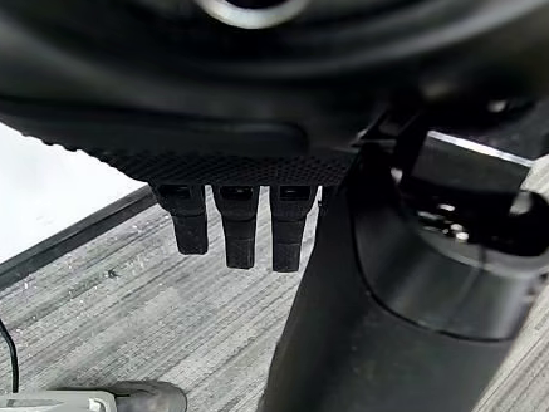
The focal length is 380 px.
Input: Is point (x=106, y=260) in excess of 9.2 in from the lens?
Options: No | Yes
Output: Yes
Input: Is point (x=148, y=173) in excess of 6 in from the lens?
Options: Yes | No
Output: No
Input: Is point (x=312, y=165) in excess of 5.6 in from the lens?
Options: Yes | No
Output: No
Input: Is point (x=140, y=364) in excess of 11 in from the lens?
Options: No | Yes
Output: Yes
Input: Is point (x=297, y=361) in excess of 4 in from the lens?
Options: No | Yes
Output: No
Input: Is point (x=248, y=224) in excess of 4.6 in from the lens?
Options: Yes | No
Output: Yes
